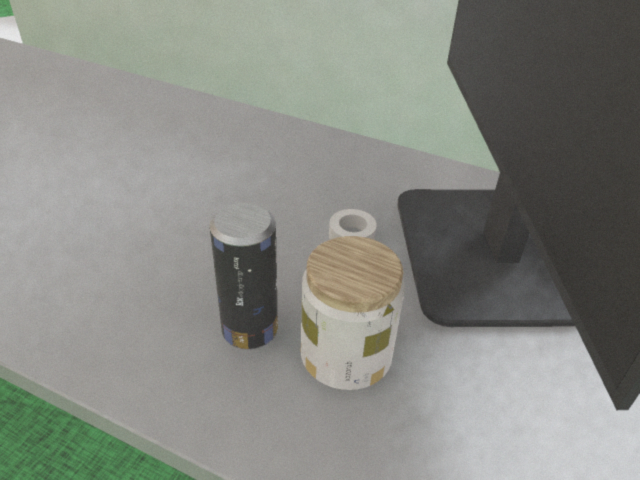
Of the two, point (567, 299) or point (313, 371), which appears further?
point (313, 371)

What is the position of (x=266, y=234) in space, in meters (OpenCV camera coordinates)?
(-0.042, -0.004, 0.452)

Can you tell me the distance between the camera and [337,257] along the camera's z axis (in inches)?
18.22

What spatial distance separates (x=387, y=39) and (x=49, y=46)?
2.989 ft

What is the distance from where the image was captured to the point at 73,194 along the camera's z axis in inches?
27.61

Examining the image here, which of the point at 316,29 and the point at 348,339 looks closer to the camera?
the point at 348,339

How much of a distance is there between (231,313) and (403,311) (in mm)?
177

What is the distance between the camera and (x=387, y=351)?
19.00 inches

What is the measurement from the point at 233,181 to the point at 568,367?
1.442 ft

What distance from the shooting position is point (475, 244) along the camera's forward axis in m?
0.640

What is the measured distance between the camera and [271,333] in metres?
0.528

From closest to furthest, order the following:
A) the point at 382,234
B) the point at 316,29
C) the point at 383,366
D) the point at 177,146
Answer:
the point at 383,366 → the point at 382,234 → the point at 177,146 → the point at 316,29

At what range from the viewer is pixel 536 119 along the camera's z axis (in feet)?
1.621

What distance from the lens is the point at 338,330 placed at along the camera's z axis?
447 millimetres

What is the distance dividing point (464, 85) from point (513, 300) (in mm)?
278

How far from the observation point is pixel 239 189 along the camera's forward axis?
72.1 centimetres

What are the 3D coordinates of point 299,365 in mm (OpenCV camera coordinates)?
(-18, 113, 519)

